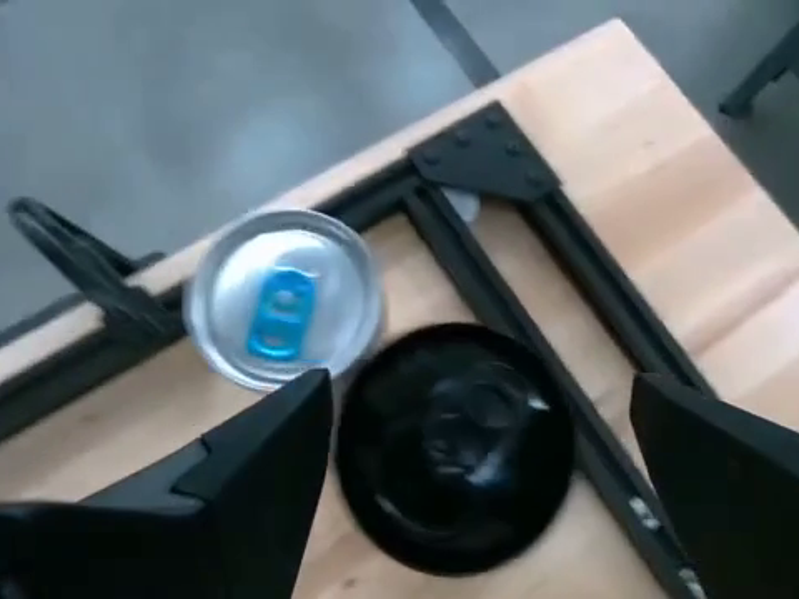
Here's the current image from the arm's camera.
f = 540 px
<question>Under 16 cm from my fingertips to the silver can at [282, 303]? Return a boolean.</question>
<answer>True</answer>
